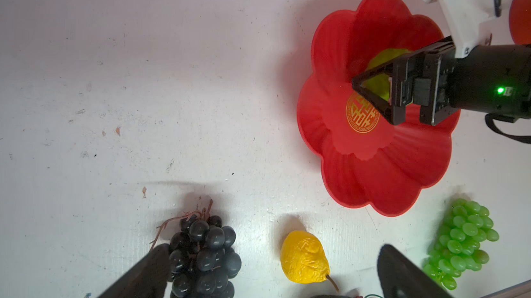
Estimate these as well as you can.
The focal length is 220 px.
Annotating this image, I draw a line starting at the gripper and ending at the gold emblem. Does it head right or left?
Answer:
right
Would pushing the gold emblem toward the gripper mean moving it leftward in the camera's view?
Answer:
yes
